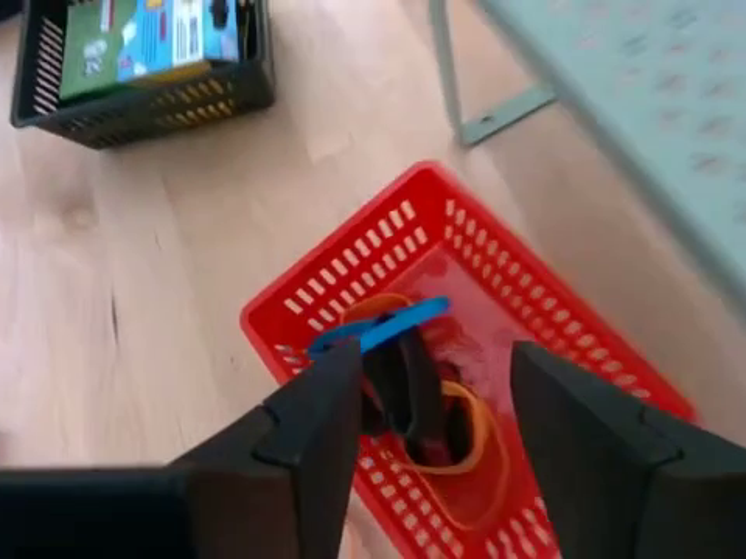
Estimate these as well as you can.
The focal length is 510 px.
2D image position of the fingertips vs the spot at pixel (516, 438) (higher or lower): higher
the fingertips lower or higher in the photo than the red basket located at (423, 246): lower
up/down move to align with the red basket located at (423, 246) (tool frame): down 0.9 inches
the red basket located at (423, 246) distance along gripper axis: 6.3 inches
